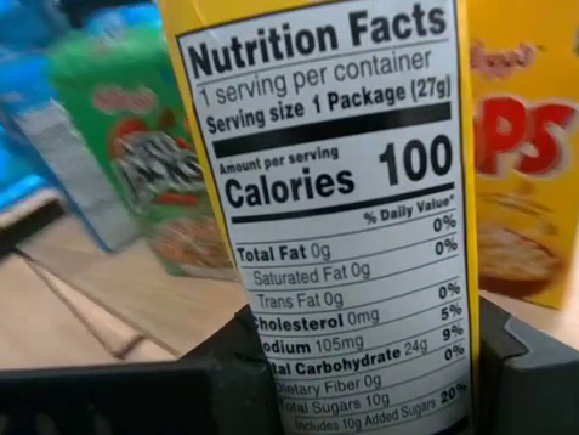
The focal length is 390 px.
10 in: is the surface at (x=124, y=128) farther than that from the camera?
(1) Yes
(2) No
(2)
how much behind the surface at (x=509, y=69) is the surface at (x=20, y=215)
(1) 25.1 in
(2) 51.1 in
(1)
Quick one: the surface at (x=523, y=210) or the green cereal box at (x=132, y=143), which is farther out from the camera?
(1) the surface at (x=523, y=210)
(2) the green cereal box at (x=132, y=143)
(2)
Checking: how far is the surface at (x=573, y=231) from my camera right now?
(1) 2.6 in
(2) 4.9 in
(2)
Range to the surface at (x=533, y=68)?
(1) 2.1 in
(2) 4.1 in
(2)
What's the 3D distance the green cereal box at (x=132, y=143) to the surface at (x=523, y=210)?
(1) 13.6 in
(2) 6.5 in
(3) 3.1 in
(2)
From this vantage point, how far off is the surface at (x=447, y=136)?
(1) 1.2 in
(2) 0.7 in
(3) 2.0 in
(3)
